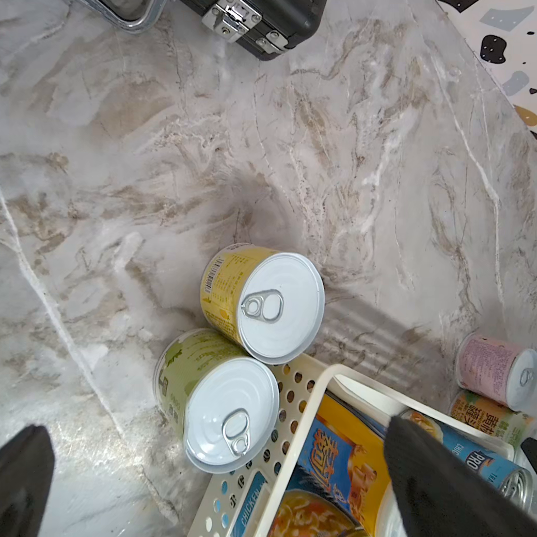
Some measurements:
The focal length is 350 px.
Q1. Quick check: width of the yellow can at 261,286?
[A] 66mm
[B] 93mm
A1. [B]

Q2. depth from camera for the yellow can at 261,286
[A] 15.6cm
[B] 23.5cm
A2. [B]

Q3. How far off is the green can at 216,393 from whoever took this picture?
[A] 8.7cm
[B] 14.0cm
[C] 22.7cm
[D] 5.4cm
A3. [C]

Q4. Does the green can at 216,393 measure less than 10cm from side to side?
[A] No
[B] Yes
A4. [B]

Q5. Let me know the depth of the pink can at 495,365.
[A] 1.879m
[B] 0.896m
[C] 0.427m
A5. [C]

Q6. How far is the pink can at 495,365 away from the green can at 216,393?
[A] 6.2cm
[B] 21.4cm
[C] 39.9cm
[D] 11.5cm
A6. [C]

